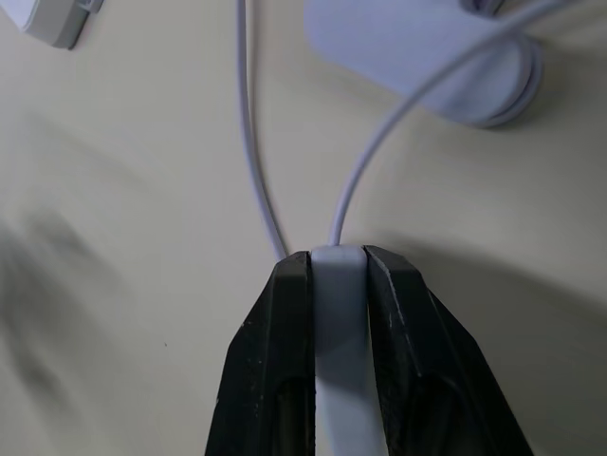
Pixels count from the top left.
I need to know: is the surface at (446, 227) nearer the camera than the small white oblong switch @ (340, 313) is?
no
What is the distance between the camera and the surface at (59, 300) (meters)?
0.227 meters
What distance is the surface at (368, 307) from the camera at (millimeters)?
87 millimeters
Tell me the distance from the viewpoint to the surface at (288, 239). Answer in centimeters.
14.0 centimeters
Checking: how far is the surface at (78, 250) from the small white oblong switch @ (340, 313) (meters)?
0.196 meters
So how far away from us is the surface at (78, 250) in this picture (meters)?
0.222 meters
